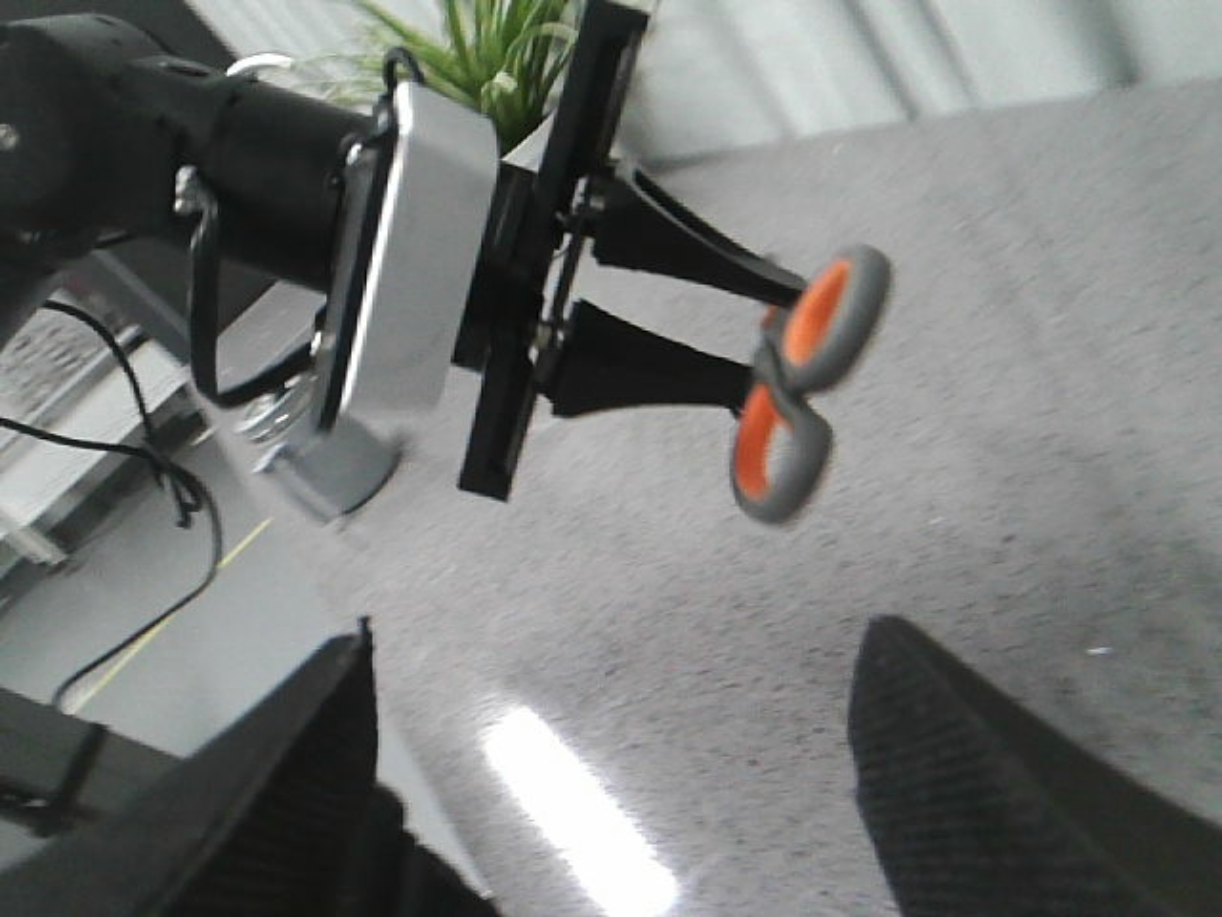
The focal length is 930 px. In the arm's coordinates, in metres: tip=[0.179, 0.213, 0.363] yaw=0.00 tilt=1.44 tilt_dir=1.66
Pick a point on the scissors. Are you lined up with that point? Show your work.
Scissors: at (812, 344)
Where the gripper would land if lowered straight down: below the picture
Error right in the picture ≈ 0.036 m
Error up in the picture ≈ 0.104 m
Picture right, in the arm's axes = (cos(yaw), sin(yaw)) = (cos(0.00), sin(0.00)) = (1.000, 0.000)
Picture up, in the arm's axes = (-sin(yaw), cos(yaw)) = (0.000, 1.000)
Move = error right × picture right + error up × picture up = 0.036 × (1.000, 0.000) + 0.104 × (0.000, 1.000) = (0.036, 0.104) m
Goal = tip + move = (0.179, 0.213) + (0.036, 0.104) = (0.215, 0.317) m
Length of the move = √(0.036² + 0.104²) = 0.110 m
Lined up (within 0.02 m)? 0.110 ≥ 0.02, so no
